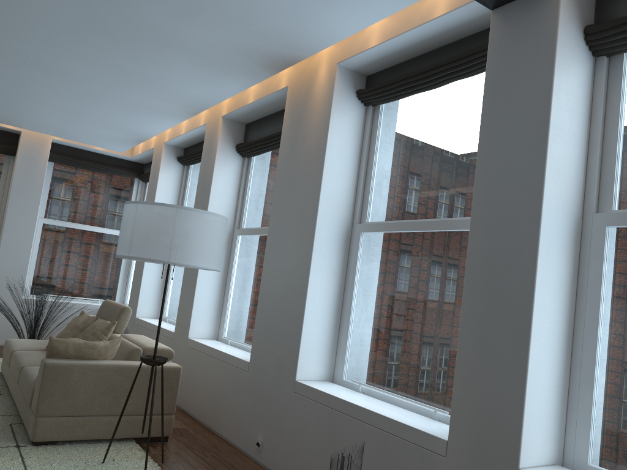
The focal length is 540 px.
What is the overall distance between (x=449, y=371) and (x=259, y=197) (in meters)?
2.99

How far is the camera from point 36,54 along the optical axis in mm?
4633

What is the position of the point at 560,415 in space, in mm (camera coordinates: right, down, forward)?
(1132, 826, 2487)

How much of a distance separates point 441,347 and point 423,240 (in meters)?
0.69

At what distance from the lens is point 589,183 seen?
261 centimetres

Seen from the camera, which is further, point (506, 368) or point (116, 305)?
point (116, 305)

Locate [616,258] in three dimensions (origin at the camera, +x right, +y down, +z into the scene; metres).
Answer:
(1.37, 0.11, 2.45)

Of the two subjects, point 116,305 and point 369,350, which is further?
point 116,305

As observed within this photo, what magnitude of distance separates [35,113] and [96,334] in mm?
3346

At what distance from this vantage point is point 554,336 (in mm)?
2469

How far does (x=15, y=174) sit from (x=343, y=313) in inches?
232

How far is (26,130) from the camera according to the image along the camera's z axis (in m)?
7.70

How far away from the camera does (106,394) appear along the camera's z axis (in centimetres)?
396

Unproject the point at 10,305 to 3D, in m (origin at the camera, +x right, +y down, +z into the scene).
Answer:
(-4.23, 0.99, 7.57)

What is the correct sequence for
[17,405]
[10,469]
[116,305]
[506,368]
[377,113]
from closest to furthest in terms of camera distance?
[506,368] → [10,469] → [377,113] → [17,405] → [116,305]

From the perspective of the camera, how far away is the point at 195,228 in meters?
3.43

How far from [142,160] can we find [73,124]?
5.68 feet

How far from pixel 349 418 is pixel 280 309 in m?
1.12

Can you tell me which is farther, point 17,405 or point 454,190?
point 17,405

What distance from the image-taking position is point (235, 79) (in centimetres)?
462

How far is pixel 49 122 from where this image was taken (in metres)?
6.95

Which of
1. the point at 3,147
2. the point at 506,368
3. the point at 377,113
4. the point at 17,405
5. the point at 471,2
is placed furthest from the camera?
the point at 3,147

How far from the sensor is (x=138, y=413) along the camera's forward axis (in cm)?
408
